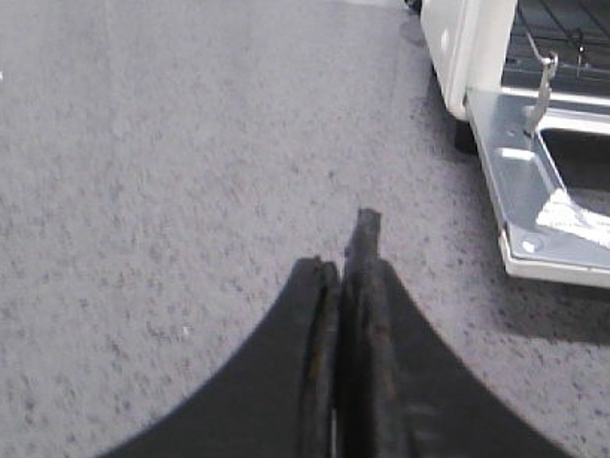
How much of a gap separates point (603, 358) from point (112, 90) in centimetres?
32.2

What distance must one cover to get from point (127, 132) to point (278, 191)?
102 millimetres

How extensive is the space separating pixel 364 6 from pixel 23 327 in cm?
56.2

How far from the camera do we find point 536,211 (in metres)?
0.273

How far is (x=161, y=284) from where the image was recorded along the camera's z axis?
27.9 cm

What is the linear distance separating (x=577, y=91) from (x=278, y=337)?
338mm

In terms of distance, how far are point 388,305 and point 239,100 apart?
36.7 centimetres

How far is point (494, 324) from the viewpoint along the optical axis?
27.2cm

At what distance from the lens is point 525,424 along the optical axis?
0.074 m

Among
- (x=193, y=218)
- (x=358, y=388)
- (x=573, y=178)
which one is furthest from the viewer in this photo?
(x=573, y=178)

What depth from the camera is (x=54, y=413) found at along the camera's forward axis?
221 millimetres

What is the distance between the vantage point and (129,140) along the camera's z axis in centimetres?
38.7

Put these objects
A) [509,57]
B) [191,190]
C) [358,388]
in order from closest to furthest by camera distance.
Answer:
[358,388] < [191,190] < [509,57]

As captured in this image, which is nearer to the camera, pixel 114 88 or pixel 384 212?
pixel 384 212

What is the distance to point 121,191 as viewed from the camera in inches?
13.30

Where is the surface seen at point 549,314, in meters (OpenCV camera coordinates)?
(0.093, 0.032, 0.280)

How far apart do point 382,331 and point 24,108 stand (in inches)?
14.56

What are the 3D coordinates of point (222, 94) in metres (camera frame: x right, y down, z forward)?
(-0.052, -0.085, 0.463)

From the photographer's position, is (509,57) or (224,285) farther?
(509,57)

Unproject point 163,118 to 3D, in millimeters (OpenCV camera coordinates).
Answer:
(-81, -63, 420)

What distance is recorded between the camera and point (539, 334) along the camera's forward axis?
26.9cm

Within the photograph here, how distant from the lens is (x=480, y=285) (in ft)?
0.965

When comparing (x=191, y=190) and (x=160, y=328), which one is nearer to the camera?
(x=160, y=328)
